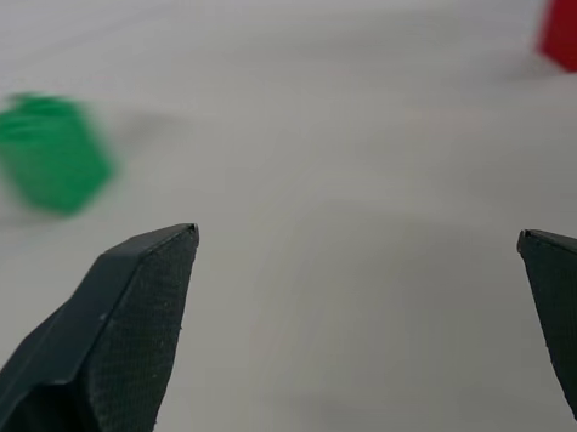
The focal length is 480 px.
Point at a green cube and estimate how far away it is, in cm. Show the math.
Position in the image: (41, 142)
Edges: (11, 99), (87, 202)
Size in pixels = sqrt((87 - 11)**2 + (202 - 99)**2) = 128 px
Physical size ~ 5.4 cm
Depth = focal length * physical size / size in pixels = 480 * 5.4 / 128 = 20.2 cm
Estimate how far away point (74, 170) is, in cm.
20.1
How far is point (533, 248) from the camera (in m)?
0.095
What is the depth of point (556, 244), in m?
0.086
